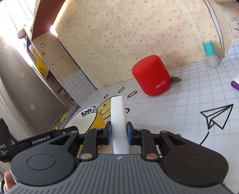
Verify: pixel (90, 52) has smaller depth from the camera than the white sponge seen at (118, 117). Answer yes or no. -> no
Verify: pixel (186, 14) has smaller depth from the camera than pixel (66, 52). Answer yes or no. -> yes
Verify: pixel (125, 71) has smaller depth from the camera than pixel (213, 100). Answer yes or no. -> no
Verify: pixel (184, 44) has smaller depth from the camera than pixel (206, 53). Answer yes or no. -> no
